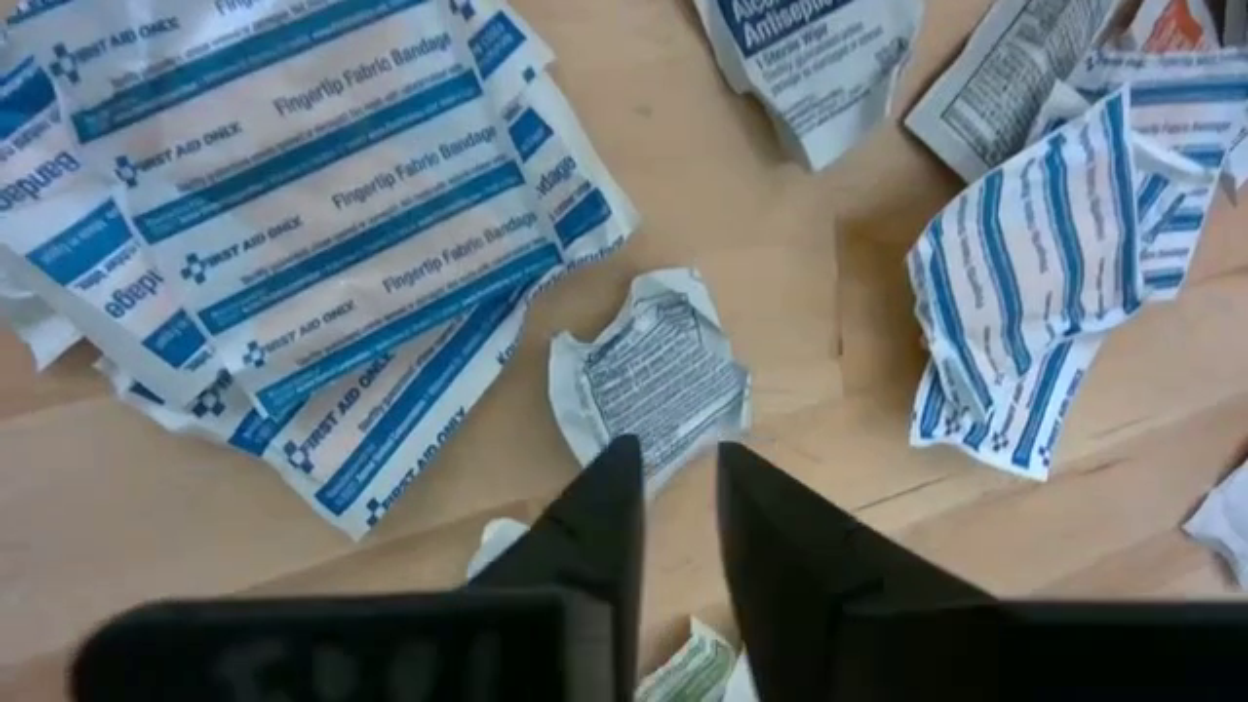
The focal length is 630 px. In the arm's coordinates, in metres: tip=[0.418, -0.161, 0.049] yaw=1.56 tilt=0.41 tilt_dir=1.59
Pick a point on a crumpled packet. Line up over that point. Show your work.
Crumpled packet: pixel (648, 377)
Where the gripper would land: (635, 417)
Offset right in the image ≈ 0.003 m
Offset up in the image ≈ 0.008 m
Image right, in the arm's axes = (cos(yaw), sin(yaw)) = (cos(1.56), sin(1.56)) = (0.011, 1.000)
Image up, in the arm's axes = (-sin(yaw), cos(yaw)) = (-1.000, 0.011)
Move = offset right × image right + offset up × image up = 0.003 × (0.011, 1.000) + 0.008 × (-1.000, 0.011) = (-0.008, 0.003) m
Target = tip + move = (0.418, -0.161) + (-0.008, 0.003) = (0.410, -0.158) m
Distance to move = √((-0.008)² + 0.003²) = 0.009 m
Lined up before moving (within 0.02 m)? 0.009 < 0.02, so yes
